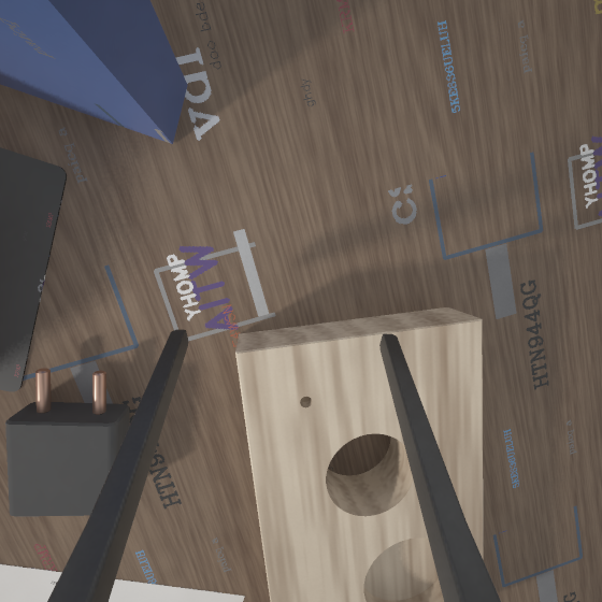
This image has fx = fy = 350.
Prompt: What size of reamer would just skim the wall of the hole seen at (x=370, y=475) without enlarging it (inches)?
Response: ~1.4 inches.

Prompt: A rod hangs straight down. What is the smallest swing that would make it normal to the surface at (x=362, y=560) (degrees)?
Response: ~0 degrees.

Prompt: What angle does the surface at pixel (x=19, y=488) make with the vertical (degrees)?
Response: ~90 degrees.

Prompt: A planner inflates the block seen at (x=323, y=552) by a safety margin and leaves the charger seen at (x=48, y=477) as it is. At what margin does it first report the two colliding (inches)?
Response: ~1.8 inches.

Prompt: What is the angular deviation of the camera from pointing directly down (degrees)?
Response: ~12 degrees.

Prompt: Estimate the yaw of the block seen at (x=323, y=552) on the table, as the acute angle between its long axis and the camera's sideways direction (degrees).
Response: ~84 degrees.

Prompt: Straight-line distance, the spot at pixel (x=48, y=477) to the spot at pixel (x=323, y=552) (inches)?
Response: ~4.1 inches.

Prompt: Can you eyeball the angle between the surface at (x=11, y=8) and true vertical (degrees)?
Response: ~0 degrees.

